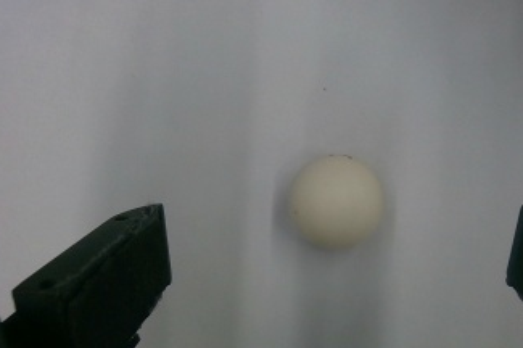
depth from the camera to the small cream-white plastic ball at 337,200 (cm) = 13.3
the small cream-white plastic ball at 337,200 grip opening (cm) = 4.0
